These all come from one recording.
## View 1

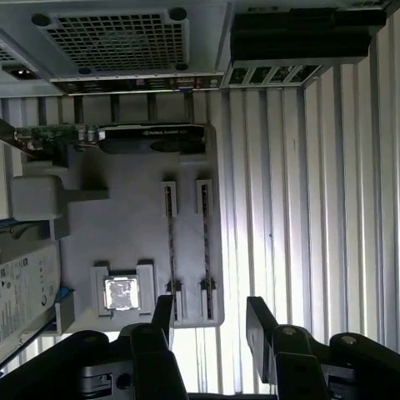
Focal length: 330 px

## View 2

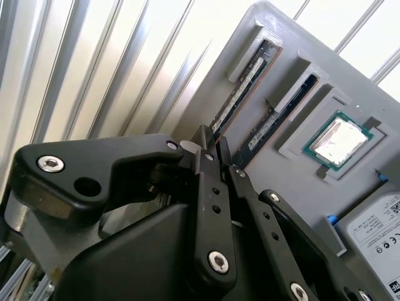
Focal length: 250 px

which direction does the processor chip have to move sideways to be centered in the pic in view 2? left
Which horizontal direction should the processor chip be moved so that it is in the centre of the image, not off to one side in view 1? right
